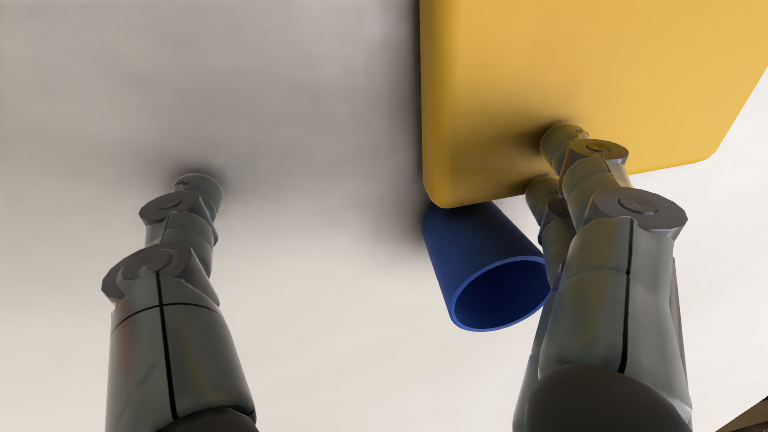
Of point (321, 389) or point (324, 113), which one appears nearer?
point (324, 113)

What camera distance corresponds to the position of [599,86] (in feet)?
0.370

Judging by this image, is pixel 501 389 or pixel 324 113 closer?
pixel 324 113

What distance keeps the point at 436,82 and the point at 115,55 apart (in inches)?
4.26

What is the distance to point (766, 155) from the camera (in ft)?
0.615

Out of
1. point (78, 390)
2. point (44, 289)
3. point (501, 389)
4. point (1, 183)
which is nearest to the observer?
point (1, 183)

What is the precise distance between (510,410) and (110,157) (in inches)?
17.27

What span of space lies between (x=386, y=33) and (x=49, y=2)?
10.4cm

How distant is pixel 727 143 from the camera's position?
0.176 meters

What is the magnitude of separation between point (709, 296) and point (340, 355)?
338 millimetres

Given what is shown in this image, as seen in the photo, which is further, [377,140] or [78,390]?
[78,390]

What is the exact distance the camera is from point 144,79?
109mm

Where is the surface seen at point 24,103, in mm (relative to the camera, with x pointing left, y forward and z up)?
(124, 107, 39)

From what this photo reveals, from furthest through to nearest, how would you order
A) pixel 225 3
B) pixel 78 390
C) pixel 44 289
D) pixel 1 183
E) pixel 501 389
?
pixel 501 389
pixel 78 390
pixel 44 289
pixel 1 183
pixel 225 3

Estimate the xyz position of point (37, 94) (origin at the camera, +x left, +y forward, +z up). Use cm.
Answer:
(11.9, 10.6, 4.2)

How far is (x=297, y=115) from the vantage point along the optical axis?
0.411 feet

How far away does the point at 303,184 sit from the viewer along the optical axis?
5.66 inches

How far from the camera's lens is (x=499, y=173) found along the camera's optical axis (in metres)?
0.128

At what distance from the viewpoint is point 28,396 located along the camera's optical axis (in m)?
0.198

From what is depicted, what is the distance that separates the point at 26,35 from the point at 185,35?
0.046 m

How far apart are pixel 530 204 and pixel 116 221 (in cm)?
18.1

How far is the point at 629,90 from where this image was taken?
11.6 cm

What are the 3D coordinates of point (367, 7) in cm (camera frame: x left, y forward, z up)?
(0.6, 10.8, 7.3)
